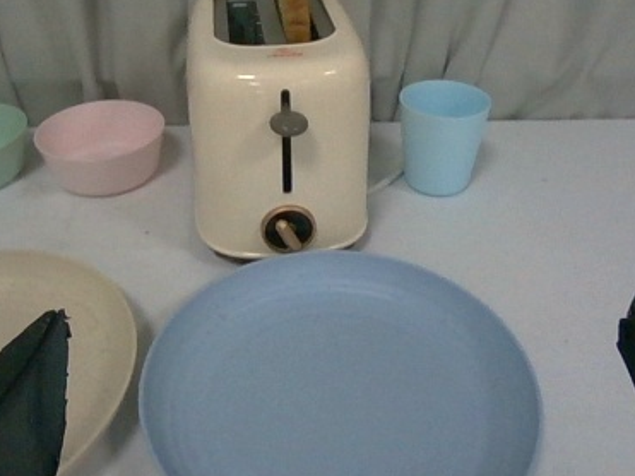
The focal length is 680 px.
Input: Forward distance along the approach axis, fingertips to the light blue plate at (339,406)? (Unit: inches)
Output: Estimated 7.9 inches.
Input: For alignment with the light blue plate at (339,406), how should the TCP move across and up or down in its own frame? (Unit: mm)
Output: Go 37 millimetres to the right and 256 millimetres down.
